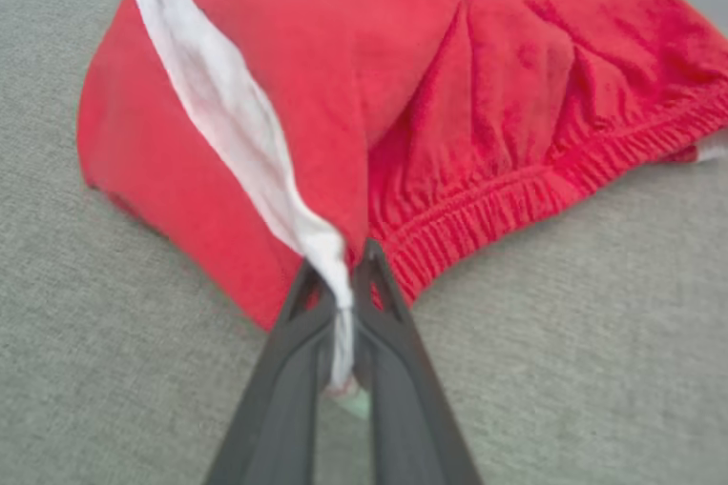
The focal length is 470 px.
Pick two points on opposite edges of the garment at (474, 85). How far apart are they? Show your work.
Actual span ~ 23.9 cm
Edges: (80, 156), (727, 41)
Apparent span = sqrt((727 - 80)**2 + (156 - 41)**2) = 657 px
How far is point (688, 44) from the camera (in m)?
0.171
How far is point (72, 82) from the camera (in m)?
0.193
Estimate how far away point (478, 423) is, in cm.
11.8
